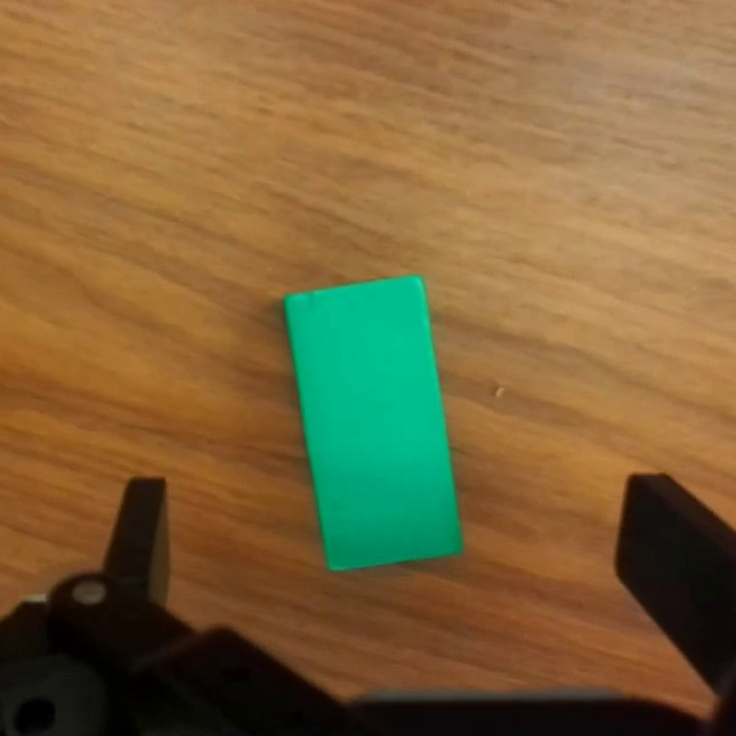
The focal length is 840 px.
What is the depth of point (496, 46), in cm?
19.3
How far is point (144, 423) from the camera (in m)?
0.203
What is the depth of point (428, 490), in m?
0.170
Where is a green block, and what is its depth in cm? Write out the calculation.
Pixel: (371, 401)
Endpoints: (353, 286), (396, 562)
Apparent size = sqrt((396 - 353)^2 + (562 - 286)^2) = 279 px
True size: about 5.7 cm
Distance from the camera = focal length * true size / apparent size = 840 * 5.7 / 279 = 17.2 cm
